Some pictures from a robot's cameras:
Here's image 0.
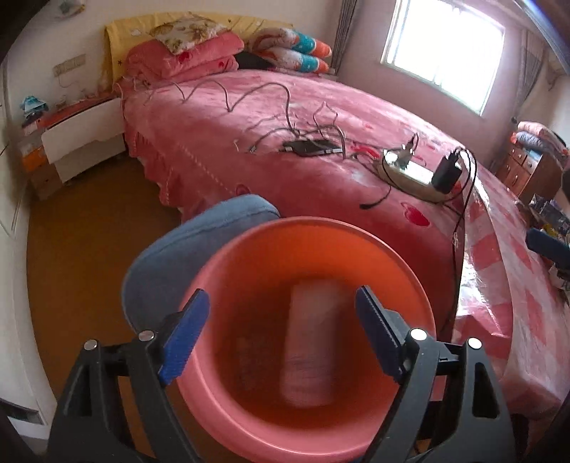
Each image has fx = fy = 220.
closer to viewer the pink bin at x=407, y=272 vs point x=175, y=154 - The pink bin at x=407, y=272
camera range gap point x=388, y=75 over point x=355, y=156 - 1484 millimeters
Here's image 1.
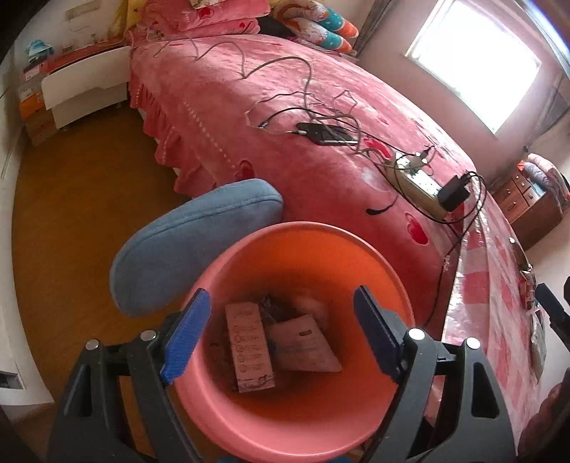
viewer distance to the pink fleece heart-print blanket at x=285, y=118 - 369 millimeters
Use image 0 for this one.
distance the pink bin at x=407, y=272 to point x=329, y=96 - 1004 millimeters
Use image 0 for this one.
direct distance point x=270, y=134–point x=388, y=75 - 2630 millimeters
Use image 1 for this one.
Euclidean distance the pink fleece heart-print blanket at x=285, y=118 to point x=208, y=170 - 198 millimeters
